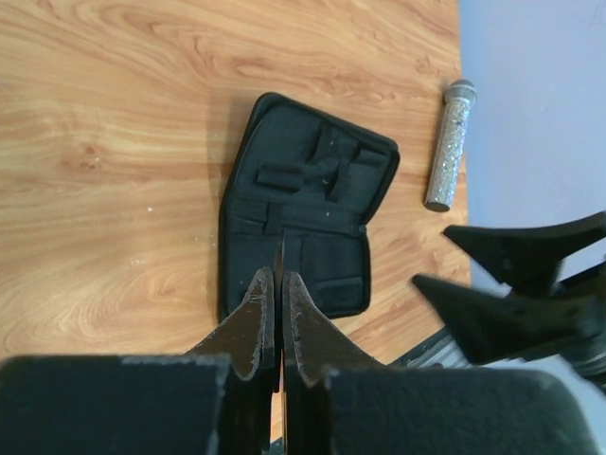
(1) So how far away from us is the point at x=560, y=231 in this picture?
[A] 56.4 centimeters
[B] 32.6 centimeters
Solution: [B]
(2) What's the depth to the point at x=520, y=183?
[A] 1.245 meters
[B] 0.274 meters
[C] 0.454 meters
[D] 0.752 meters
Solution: [D]
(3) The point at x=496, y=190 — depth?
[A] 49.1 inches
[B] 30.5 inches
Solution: [B]
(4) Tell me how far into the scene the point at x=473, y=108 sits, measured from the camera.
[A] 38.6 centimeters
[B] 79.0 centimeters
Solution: [B]
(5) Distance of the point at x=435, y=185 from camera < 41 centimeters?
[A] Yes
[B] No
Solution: [B]
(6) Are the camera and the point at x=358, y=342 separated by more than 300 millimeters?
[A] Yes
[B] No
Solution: [A]
